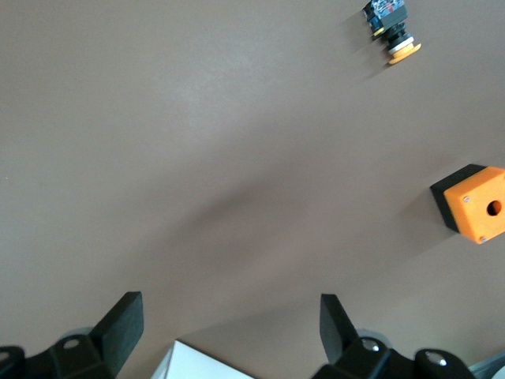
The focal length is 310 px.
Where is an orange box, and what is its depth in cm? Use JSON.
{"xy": [473, 204], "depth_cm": 39.3}
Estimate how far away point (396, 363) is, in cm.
10.2
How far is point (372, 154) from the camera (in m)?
0.432
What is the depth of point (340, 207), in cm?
44.8
